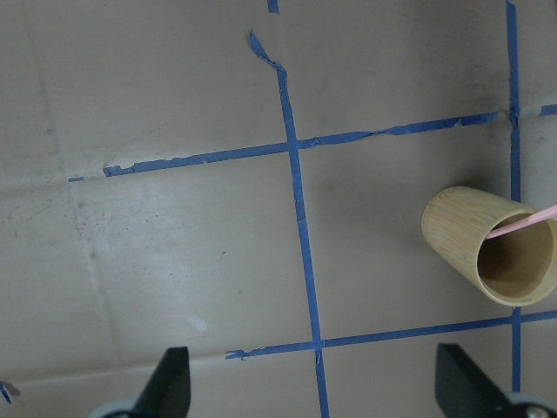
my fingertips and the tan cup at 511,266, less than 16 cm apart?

no

